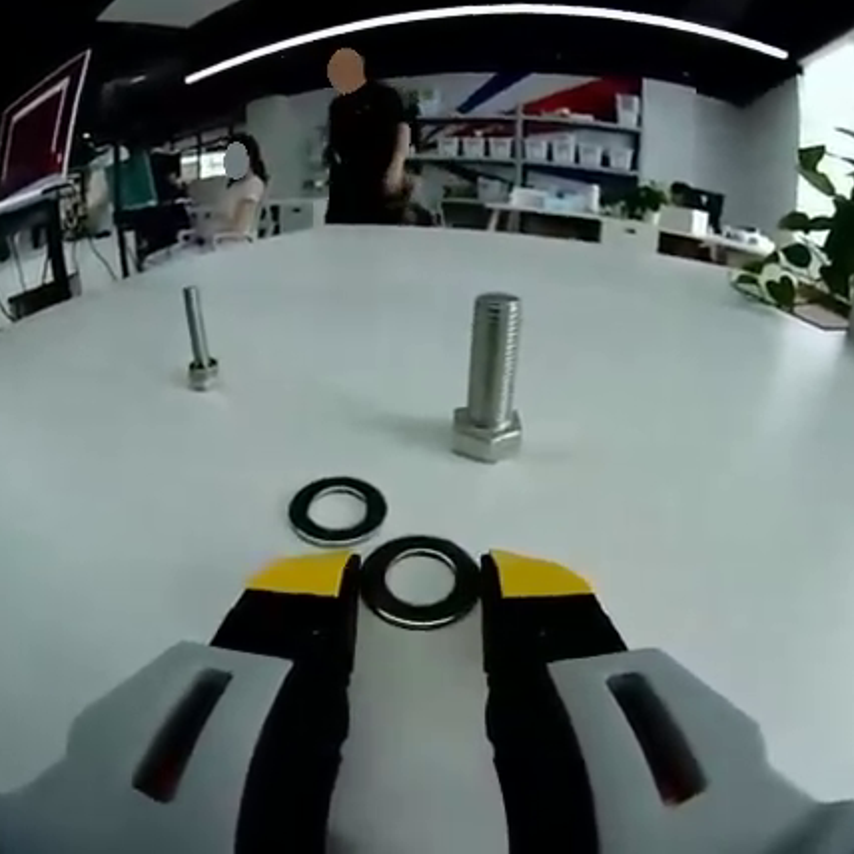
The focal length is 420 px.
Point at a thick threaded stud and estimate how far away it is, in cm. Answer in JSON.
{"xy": [487, 374], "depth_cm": 15.9}
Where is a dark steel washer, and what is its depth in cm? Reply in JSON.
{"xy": [418, 581], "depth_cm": 11.0}
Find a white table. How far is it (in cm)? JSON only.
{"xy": [699, 475], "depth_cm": 14.7}
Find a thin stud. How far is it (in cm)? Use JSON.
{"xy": [198, 340], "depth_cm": 21.5}
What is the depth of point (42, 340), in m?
0.308
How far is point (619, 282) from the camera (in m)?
0.515
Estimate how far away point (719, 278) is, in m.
0.652
